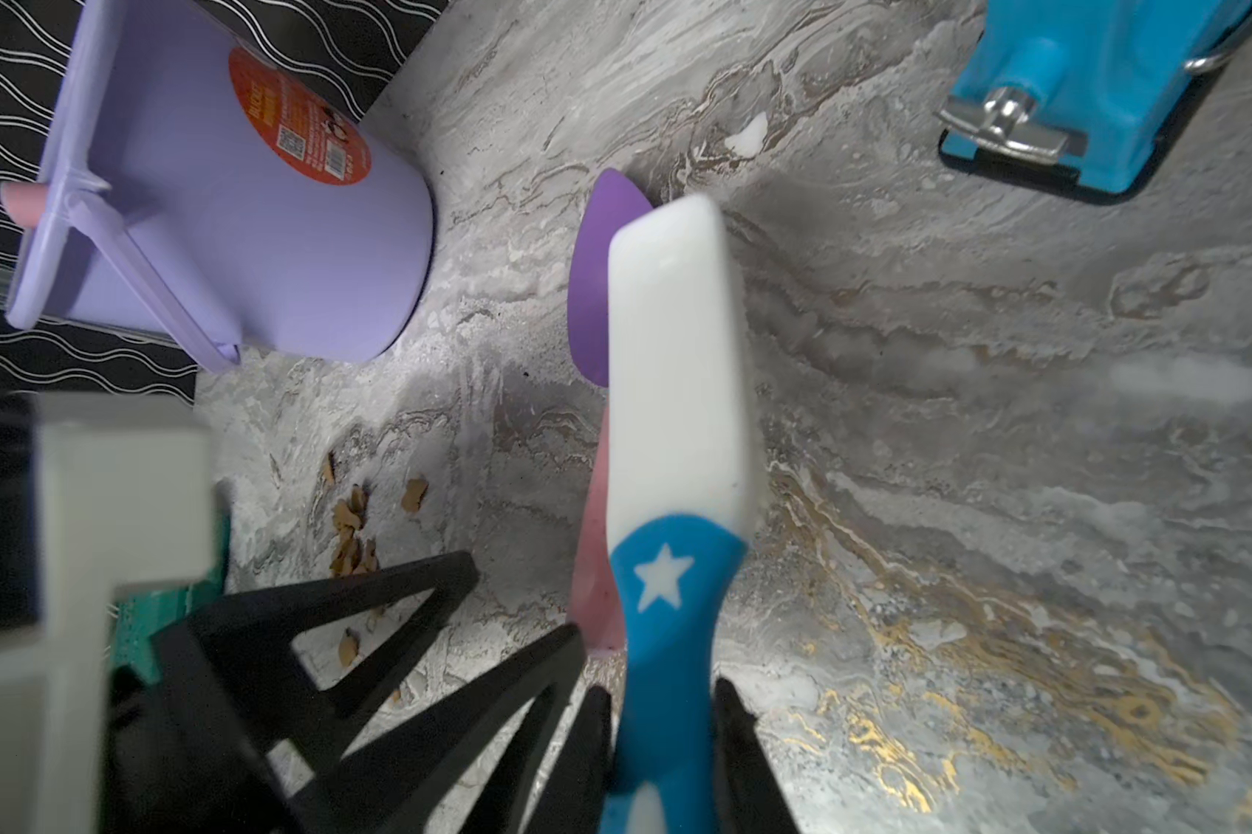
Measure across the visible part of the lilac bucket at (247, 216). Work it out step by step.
True size ≈ 16.9 cm
Edge pixels: (198, 362), (270, 66)
Size in the image = √((270 - 198)² + (362 - 66)²) = 305 px
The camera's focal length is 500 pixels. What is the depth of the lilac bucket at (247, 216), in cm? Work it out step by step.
Distance = focal length × true size / size in the image = 500 × 16.9 / 305 = 27.7 cm
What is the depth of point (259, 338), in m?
0.313
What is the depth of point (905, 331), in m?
0.180
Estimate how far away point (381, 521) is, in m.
0.364
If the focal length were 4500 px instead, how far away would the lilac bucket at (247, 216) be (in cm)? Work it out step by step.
Distance = focal length × true size / size in the image = 4500 × 16.9 / 305 = 249.3 cm
